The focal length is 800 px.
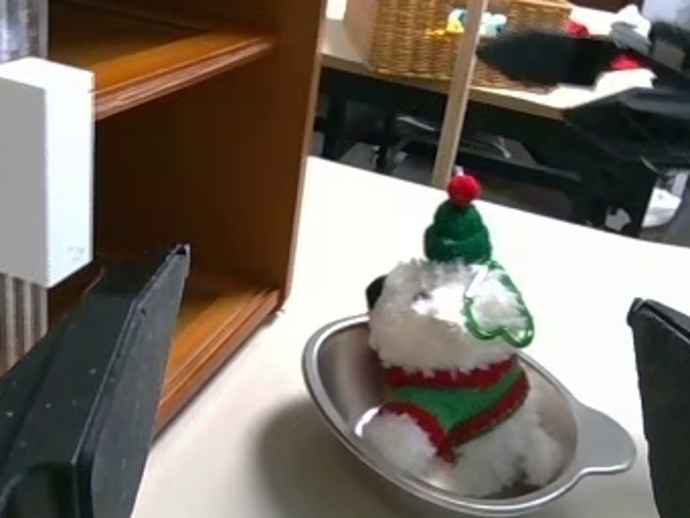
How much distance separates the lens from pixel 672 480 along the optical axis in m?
0.097

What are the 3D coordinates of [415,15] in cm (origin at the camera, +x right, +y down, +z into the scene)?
(9.2, -31.7, 102.2)

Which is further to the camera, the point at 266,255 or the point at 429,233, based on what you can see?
the point at 266,255

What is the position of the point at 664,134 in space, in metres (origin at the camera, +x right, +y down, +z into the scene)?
(0.132, -0.052, 0.324)

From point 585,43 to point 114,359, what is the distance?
306mm

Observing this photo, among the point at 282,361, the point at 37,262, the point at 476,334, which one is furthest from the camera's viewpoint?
the point at 282,361

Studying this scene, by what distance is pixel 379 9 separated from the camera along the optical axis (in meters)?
1.017

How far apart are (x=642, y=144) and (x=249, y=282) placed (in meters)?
0.239

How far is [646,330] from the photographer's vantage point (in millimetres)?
108

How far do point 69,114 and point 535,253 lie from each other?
1.676 ft

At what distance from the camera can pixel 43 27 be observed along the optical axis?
208 mm

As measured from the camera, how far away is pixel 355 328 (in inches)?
15.80

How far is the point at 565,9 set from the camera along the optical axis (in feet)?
3.376

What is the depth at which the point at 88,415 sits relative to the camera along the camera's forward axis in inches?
2.87

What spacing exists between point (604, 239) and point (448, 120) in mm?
325

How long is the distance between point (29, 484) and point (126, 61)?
0.854ft

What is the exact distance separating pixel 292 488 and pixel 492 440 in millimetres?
95

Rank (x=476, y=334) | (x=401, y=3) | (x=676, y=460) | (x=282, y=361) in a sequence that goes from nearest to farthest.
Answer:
(x=676, y=460)
(x=476, y=334)
(x=282, y=361)
(x=401, y=3)

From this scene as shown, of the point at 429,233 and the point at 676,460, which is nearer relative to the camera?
the point at 676,460

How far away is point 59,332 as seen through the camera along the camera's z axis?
83mm

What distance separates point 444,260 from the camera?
352mm

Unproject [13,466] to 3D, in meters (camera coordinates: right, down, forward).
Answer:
(-0.028, 0.018, 0.069)
